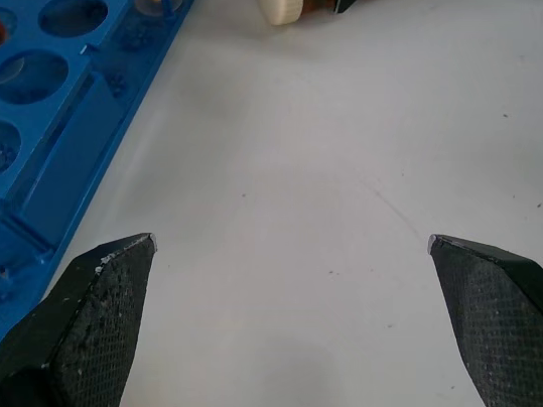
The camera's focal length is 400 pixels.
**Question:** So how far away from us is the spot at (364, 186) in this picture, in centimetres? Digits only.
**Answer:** 18.0

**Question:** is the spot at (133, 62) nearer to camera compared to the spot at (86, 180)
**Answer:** nope

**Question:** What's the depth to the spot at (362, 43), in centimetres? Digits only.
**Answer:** 22.1

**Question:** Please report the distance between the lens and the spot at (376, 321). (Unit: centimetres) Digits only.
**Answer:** 15.1

